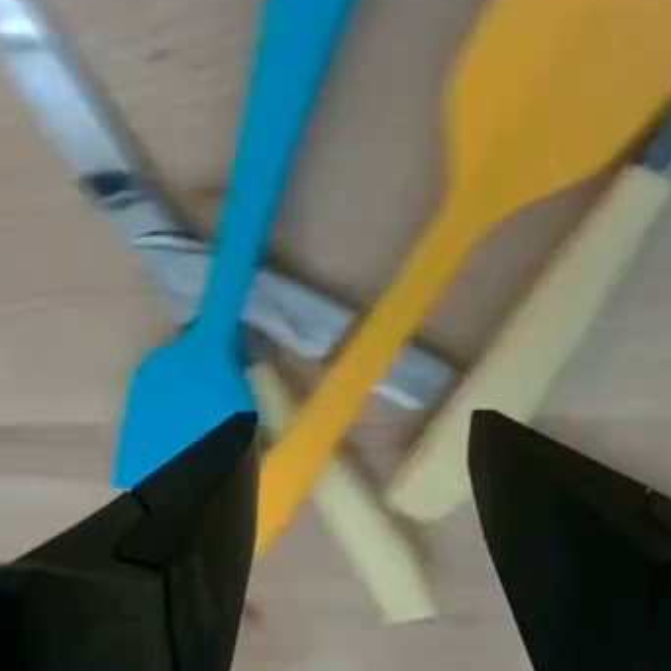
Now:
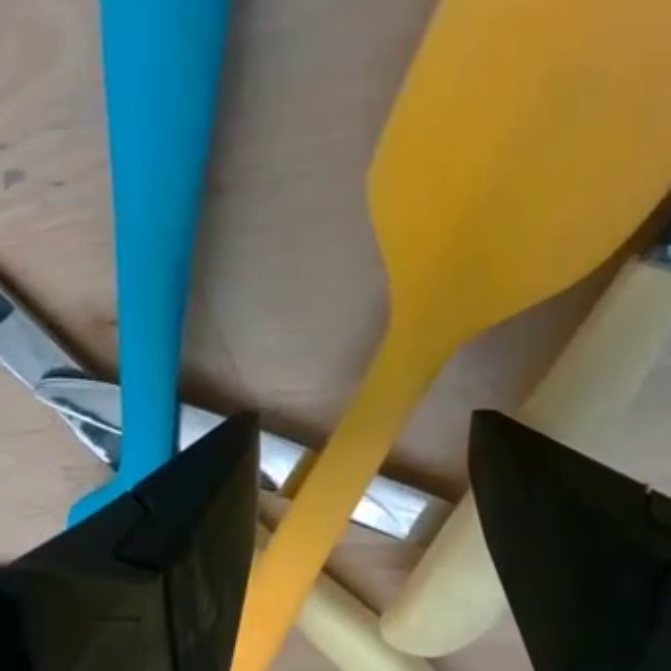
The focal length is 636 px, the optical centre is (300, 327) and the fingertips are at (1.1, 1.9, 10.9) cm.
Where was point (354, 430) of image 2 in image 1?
[389, 314]
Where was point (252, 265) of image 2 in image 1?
[337, 145]
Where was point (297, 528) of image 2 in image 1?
[324, 403]
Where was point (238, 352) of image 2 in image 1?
[307, 219]
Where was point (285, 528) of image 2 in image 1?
[315, 401]
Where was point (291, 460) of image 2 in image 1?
[336, 323]
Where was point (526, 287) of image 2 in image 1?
[551, 175]
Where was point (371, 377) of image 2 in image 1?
[414, 258]
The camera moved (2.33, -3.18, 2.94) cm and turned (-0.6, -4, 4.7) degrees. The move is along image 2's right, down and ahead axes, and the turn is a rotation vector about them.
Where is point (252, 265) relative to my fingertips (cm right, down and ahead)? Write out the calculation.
Same point in image 1: (337, 145)
Lens distortion: small
Without the rotation = (337, 145) rotated by (0.6, 4, -4.7) degrees = (366, 132)
Parallax in y = 132 - 265 = -133 px
Pixels from centre = 132 - 327 = -195 px
Depth = (focal length * move down - pixels from centre * move ahead) / parallax = (636 * (-3.18) - (-195) * 2.94) / (-133) = (-2022.48 - (-573.3)) / (-133) = -1449.18 / (-133) = 10.9 cm
Right of the camera = (x - centre x) * depth / focal length = (252 - 300) * 10.9 / 636 = -0.8 cm
Down from the camera = (y - centre y) * depth / focal length = (265 - 327) * 10.9 / 636 = -1.1 cm
From the fingertips = (right, down, depth) - fingertips = (-0.8, -1.1, 10.9) - (1.1, 1.9, 10.9) = (-1.9, -3.0, 0.0) cm
Between the fingers? no
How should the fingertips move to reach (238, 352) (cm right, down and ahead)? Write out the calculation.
Same point in image 1: (307, 219)
Lens distortion: small
Without the rotation = (307, 219) rotated by (0.6, 4, -4.7) degrees = (342, 210)
Parallax in y = 210 - 352 = -142 px
Pixels from centre = 210 - 327 = -117 px
Depth = (focal length * move down - pixels from centre * move ahead) / parallax = (636 * (-3.18) - (-117) * 2.94) / (-142) = (-2022.48 - (-343.98)) / (-142) = -1678.5 / (-142) = 11.8 cm
Right of the camera = (x - centre x) * depth / focal length = (238 - 300) * 11.8 / 636 = -1.2 cm
Down from the camera = (y - centre y) * depth / focal length = (352 - 327) * 11.8 / 636 = 0.5 cm
From the fingertips = (right, down, depth) - fingertips = (-1.2, 0.5, 11.8) - (1.1, 1.9, 10.9) = (-2.3, -1.4, 0.9) cm
Between the fingers? maybe
